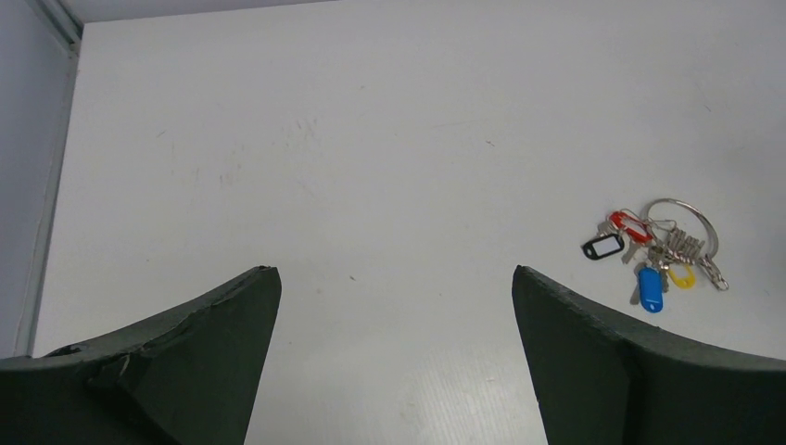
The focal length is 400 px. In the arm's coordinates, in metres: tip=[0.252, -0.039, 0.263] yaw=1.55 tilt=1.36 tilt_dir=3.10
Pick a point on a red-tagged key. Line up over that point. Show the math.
Red-tagged key: pixel (628, 222)
Spot straight below the gripper: (379, 369)
Gap right in the image ~ 0.268 m
Gap up in the image ~ 0.152 m
Image right, in the arm's axes = (cos(yaw), sin(yaw)) = (cos(1.55), sin(1.55)) = (0.021, 1.000)
Image up, in the arm's axes = (-sin(yaw), cos(yaw)) = (-1.000, 0.021)
Move = gap right * image right + gap up * image up = 0.268 * (0.021, 1.000) + 0.152 * (-1.000, 0.021) = (-0.146, 0.271) m
Target = tip + move = (0.252, -0.039) + (-0.146, 0.271) = (0.106, 0.232) m
Length of the move = sqrt((-0.146)**2 + 0.271**2) = 0.308 m
Lined up before the move (within 0.02 m)? 0.308 >= 0.02, so no
